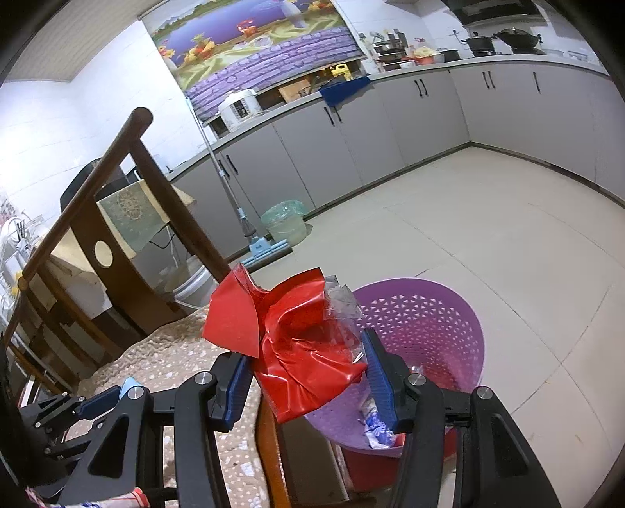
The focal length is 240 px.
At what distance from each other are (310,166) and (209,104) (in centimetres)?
105.4

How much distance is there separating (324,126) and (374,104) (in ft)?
1.293

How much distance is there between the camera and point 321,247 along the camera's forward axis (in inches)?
49.12

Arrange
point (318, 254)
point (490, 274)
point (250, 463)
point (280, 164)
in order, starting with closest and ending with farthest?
point (250, 463), point (490, 274), point (318, 254), point (280, 164)

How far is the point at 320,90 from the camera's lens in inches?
45.17

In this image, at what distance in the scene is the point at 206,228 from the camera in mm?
1461

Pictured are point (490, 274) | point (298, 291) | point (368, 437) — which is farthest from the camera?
point (490, 274)

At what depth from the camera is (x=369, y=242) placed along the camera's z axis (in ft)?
3.627

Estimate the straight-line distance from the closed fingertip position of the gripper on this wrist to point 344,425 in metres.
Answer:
0.226

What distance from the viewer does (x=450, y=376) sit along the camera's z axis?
292 millimetres

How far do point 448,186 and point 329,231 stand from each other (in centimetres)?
77.0

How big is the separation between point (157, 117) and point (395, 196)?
1953 millimetres

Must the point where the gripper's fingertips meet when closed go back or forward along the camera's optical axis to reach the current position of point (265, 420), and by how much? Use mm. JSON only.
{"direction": "forward", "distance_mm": 76}

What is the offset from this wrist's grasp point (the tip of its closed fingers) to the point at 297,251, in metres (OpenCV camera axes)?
(-0.060, -0.137, 1.200)

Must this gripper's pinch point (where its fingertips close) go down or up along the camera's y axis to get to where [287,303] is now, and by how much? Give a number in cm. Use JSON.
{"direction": "up", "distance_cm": 2.1}

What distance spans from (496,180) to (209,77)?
2.180 meters

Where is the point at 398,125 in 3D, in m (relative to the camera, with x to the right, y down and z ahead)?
(0.620, -0.989, 1.350)

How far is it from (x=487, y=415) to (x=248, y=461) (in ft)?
0.675

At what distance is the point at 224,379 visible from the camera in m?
0.076

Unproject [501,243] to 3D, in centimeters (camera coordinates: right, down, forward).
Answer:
(75.5, -10.0, 70.8)

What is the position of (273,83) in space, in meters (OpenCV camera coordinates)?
(-0.279, -1.485, 1.487)

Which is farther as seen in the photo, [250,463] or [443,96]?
[443,96]

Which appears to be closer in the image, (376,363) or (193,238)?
(376,363)

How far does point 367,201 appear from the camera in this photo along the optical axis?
1434 millimetres

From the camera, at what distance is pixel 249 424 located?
0.199 m

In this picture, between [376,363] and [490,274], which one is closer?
[376,363]

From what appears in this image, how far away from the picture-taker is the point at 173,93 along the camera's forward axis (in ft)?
4.354
